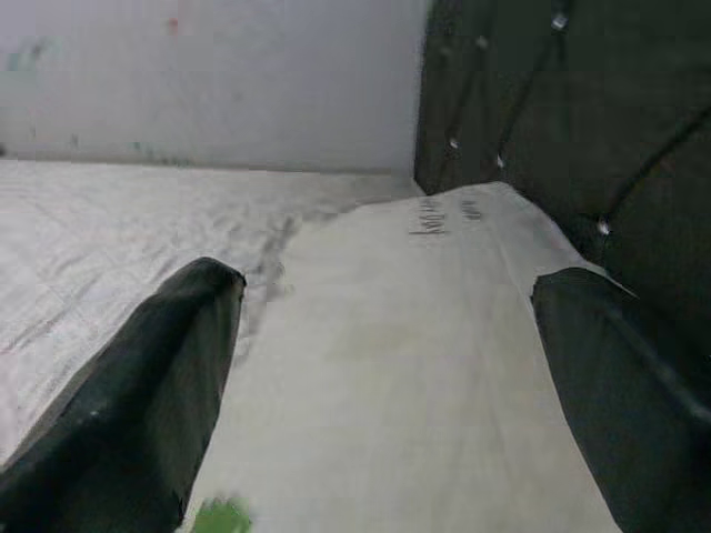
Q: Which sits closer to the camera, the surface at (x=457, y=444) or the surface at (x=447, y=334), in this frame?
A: The surface at (x=457, y=444).
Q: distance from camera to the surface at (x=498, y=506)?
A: 180 mm.
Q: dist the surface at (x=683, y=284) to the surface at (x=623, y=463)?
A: 327 mm.
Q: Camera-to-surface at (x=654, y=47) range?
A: 371 mm.
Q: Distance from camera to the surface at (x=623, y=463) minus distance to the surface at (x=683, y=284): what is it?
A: -260 mm.
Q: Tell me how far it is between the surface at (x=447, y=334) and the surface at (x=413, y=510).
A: 101 mm.
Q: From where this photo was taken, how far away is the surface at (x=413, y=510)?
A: 187 mm.
